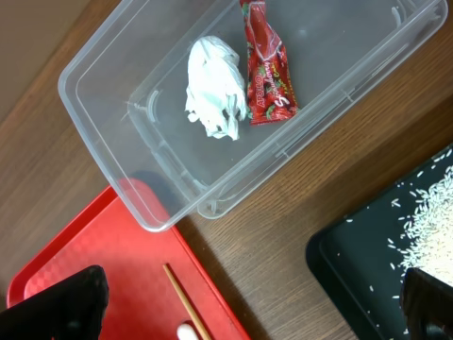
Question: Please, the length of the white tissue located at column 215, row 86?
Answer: 100 millimetres

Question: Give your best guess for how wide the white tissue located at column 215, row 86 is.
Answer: 61 millimetres

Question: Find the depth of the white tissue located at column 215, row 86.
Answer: 319 millimetres

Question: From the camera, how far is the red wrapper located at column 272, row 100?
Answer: 311 millimetres

